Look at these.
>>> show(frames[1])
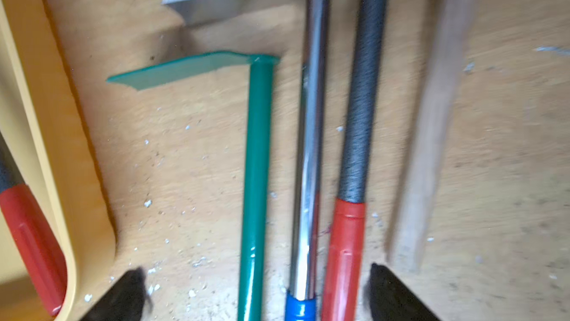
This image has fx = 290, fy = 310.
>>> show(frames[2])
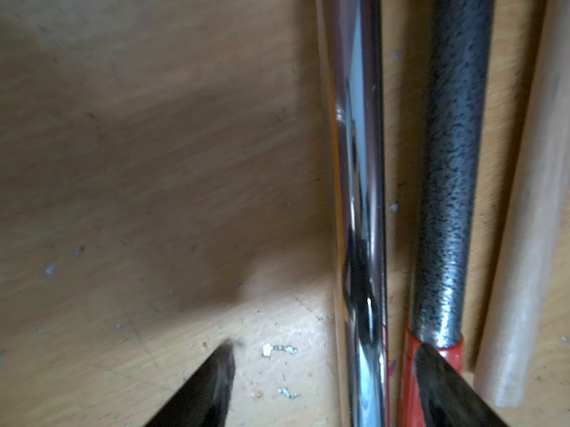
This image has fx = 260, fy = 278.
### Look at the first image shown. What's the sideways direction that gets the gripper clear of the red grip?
right

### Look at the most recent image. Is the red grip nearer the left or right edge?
right

